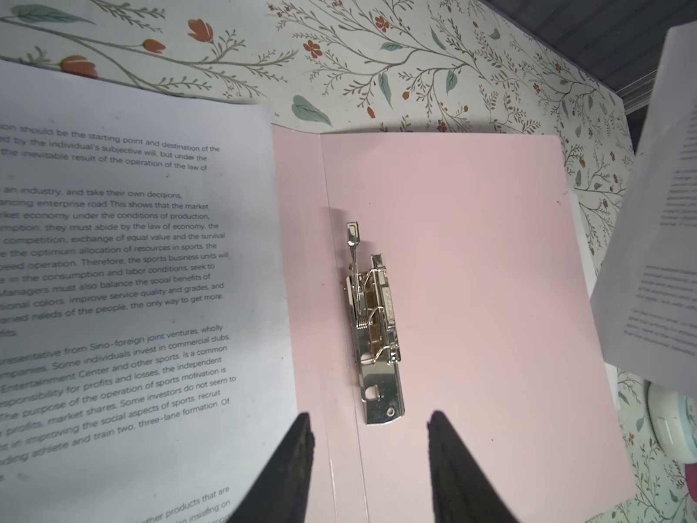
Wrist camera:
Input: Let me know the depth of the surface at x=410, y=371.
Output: 0.218 m.
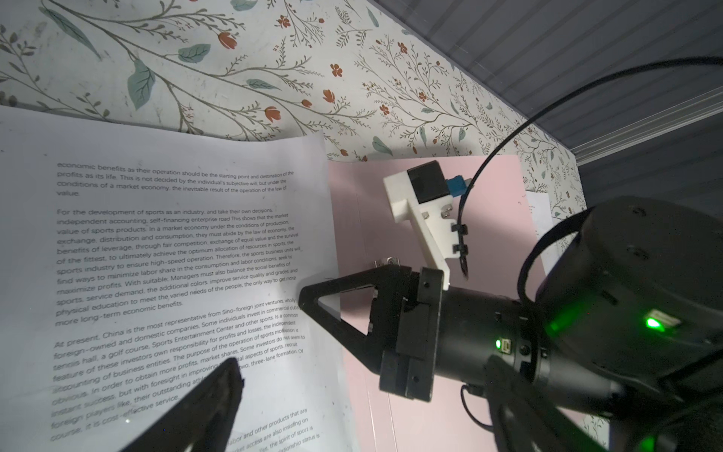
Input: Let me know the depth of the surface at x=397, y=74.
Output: 0.364 m.
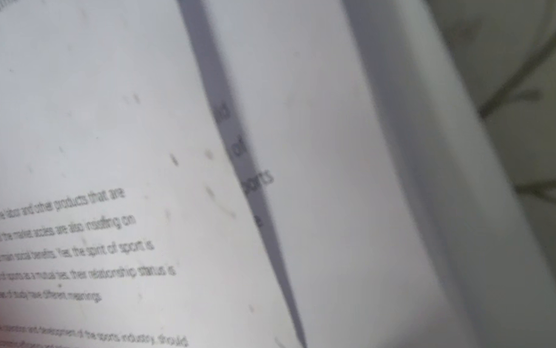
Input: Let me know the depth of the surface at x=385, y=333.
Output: 0.070 m.
